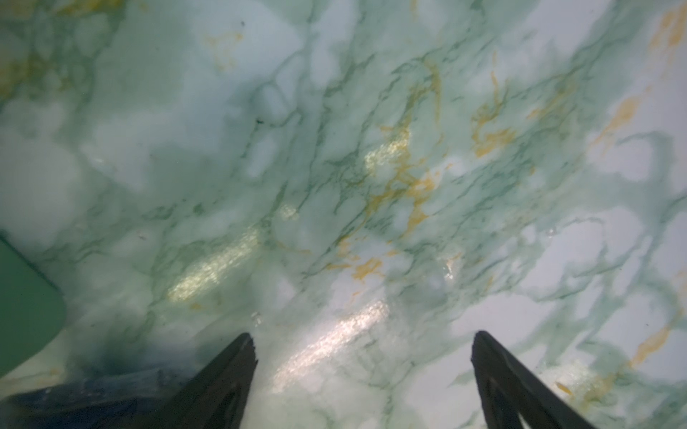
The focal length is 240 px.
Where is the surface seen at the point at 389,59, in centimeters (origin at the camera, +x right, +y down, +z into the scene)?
(1.0, -5.0, 8.6)

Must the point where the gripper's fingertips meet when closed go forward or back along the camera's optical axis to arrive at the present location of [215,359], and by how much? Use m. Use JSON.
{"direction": "back", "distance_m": 0.023}

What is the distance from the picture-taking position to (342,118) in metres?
0.089

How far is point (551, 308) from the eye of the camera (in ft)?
0.385

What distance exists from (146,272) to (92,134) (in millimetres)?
51

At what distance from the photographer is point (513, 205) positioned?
4.06 inches

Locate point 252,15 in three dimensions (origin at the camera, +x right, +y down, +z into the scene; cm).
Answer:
(-3.6, -6.0, 7.9)

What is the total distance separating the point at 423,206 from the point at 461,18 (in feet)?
0.213

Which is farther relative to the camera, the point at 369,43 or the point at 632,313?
the point at 632,313

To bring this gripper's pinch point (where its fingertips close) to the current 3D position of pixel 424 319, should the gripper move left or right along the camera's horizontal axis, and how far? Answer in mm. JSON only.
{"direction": "right", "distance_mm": 31}

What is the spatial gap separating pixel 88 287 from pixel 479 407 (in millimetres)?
189

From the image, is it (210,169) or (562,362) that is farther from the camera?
(562,362)

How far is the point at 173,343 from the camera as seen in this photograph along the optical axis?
105mm

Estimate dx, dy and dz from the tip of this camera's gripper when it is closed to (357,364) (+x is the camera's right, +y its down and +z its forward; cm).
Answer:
(-0.1, 2.0, 2.1)

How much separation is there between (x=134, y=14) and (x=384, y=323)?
5.55 inches

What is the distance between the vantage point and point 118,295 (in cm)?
9.8

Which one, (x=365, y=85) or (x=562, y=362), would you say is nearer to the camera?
(x=365, y=85)

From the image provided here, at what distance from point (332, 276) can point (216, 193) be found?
0.182 feet

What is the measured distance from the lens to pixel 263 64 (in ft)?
0.272

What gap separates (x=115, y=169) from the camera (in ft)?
0.285

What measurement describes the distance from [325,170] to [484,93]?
66 millimetres

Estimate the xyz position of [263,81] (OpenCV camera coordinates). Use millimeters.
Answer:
(-35, -42, 84)

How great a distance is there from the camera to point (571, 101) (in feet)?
0.311

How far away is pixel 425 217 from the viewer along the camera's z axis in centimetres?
10.1

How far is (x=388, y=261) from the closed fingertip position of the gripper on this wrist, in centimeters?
3.3
